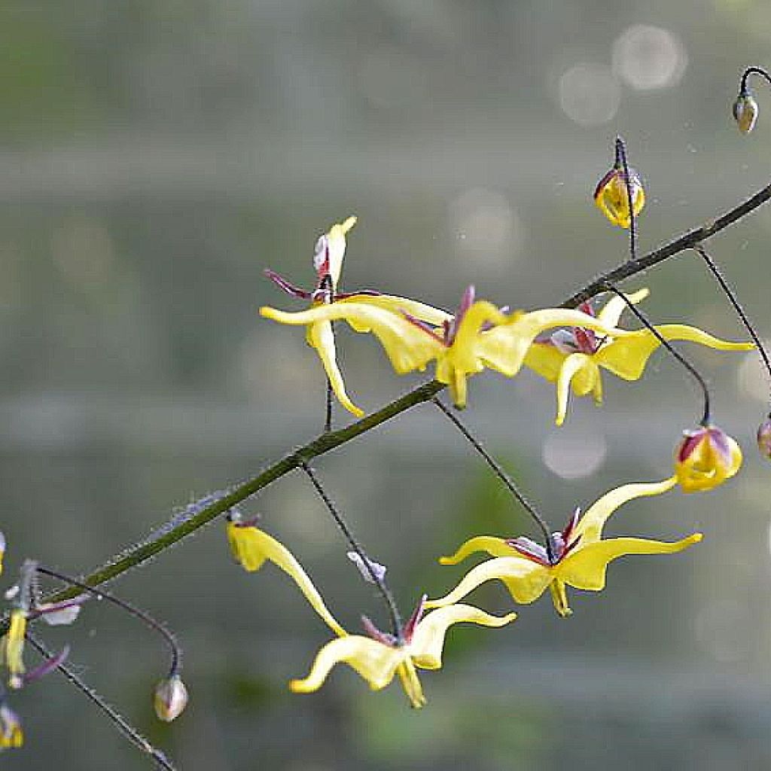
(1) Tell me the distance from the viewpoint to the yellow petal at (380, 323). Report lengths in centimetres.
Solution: The camera is 18.6 centimetres from the yellow petal at (380, 323).
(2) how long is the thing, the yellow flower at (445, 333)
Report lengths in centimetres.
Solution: Roughly 3.2 centimetres at its longest.
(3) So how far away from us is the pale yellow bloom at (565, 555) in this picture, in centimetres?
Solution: About 20.4 centimetres from the camera.
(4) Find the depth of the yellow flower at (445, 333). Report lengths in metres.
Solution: Its depth is about 0.186 metres.
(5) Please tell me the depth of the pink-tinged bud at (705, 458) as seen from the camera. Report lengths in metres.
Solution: That's 0.185 metres.
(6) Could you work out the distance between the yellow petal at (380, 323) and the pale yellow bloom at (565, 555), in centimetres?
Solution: Straight line: 3.3 centimetres.
